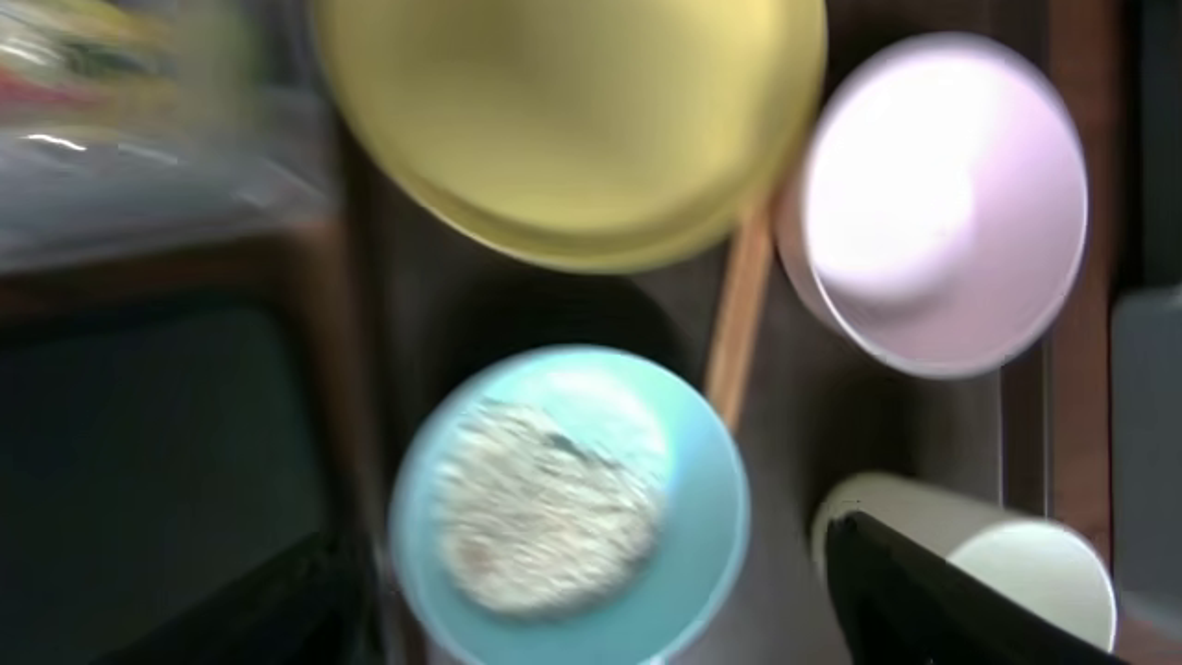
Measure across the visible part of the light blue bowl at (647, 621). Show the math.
Physical size: about 12.6 cm
Edges: (392, 505), (748, 505)
Apparent size = 748 - 392 = 356 px
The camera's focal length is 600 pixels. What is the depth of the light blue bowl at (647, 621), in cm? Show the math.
Distance from the camera = focal length * physical size / apparent size = 600 * 12.6 / 356 = 21.2 cm
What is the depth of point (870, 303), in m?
0.265
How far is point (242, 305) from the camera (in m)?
0.224
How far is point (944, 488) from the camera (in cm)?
28.4
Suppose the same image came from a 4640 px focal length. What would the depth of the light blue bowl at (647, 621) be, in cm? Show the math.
Distance from the camera = focal length * physical size / apparent size = 4640 * 12.6 / 356 = 164.2 cm
